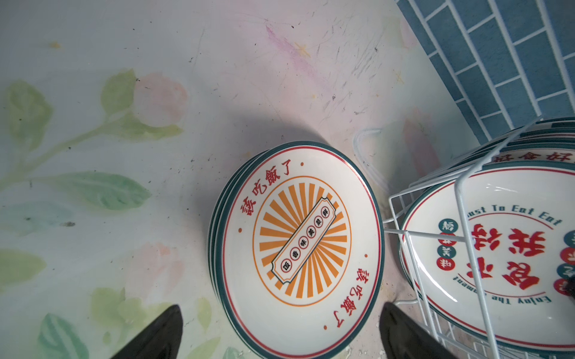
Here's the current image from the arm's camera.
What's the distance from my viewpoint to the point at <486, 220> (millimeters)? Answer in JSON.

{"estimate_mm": 253}

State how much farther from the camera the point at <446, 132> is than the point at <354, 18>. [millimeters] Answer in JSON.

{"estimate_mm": 100}

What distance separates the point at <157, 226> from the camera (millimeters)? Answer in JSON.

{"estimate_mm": 163}

